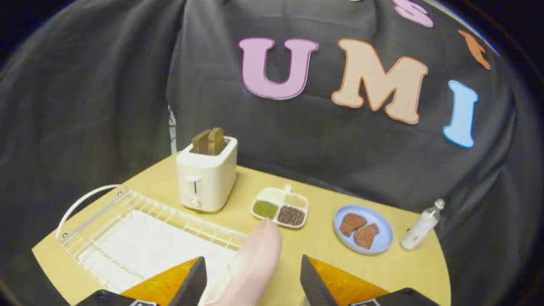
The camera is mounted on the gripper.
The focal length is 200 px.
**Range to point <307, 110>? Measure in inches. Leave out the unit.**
29.4

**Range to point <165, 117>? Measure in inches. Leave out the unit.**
33.6

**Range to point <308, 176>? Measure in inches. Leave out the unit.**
32.8

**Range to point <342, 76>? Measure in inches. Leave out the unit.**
25.8

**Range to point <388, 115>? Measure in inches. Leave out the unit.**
25.1

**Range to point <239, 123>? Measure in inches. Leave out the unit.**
33.7

